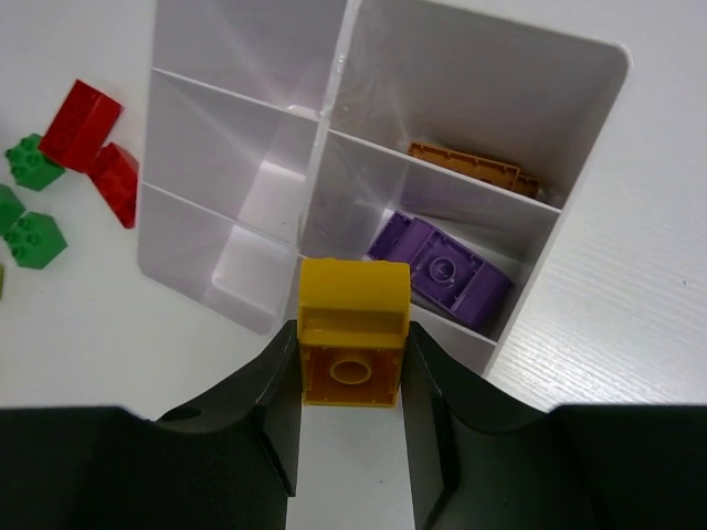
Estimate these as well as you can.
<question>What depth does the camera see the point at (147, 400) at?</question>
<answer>12.0 inches</answer>
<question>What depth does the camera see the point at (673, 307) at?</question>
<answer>9.1 inches</answer>
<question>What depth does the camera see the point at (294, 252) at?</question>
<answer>7.6 inches</answer>
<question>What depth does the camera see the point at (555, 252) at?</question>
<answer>9.9 inches</answer>
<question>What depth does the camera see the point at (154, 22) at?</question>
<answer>7.6 inches</answer>
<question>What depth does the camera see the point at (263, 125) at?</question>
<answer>8.5 inches</answer>
